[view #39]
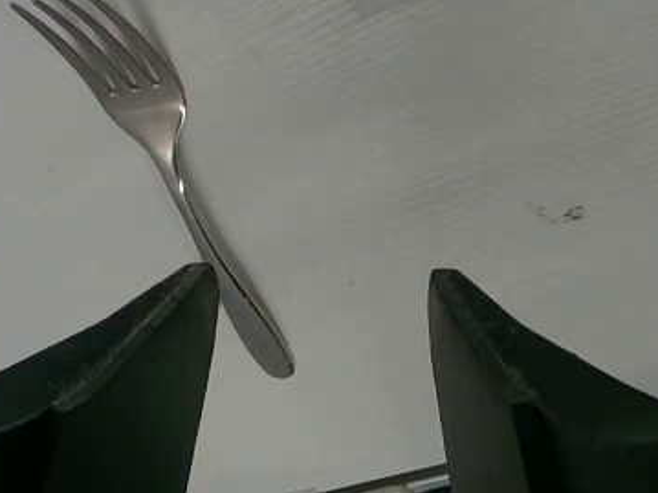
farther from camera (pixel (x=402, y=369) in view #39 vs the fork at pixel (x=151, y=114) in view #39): Pixel (x=402, y=369) in view #39.
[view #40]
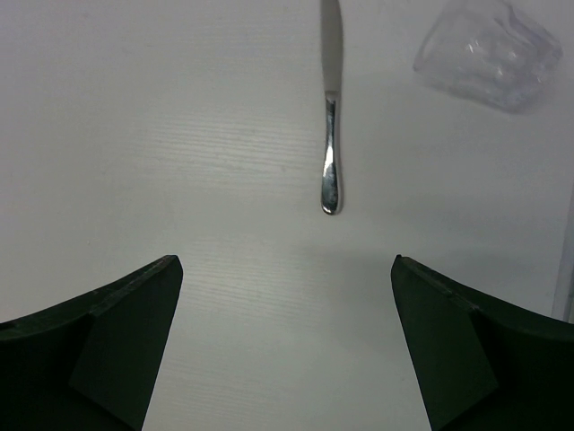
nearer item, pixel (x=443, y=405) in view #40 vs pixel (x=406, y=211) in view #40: Pixel (x=443, y=405) in view #40.
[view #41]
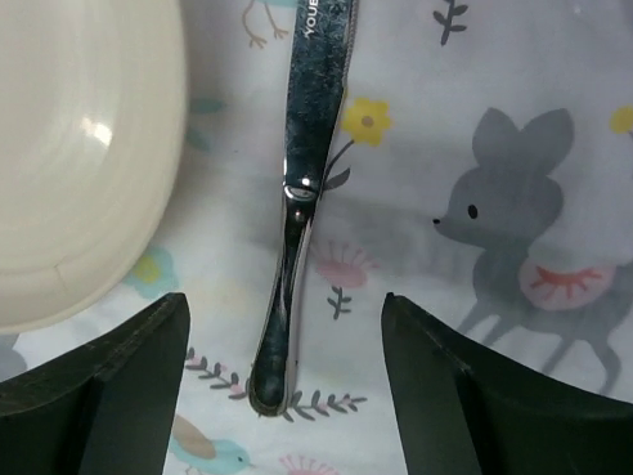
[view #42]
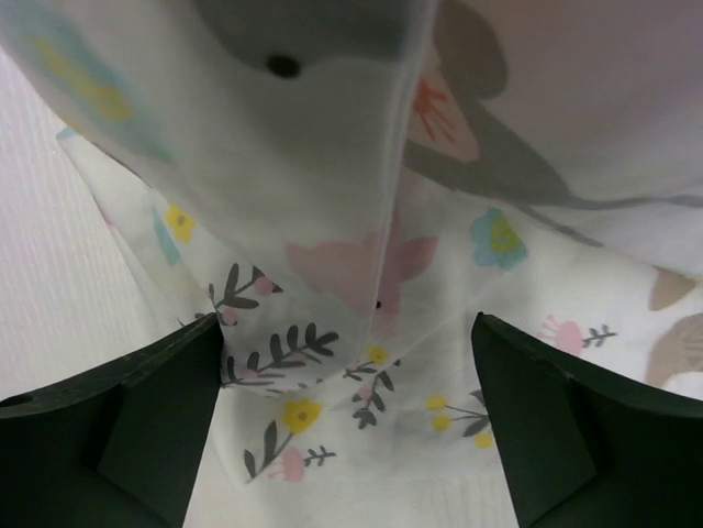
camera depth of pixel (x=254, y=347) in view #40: 311 millimetres.
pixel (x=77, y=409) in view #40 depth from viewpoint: 78 millimetres.
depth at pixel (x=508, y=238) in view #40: 267 millimetres.
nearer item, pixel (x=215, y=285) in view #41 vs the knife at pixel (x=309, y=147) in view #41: The knife at pixel (x=309, y=147) in view #41.
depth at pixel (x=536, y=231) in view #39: 247 millimetres.
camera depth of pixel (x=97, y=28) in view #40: 312 millimetres.
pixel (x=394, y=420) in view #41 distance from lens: 198 millimetres.
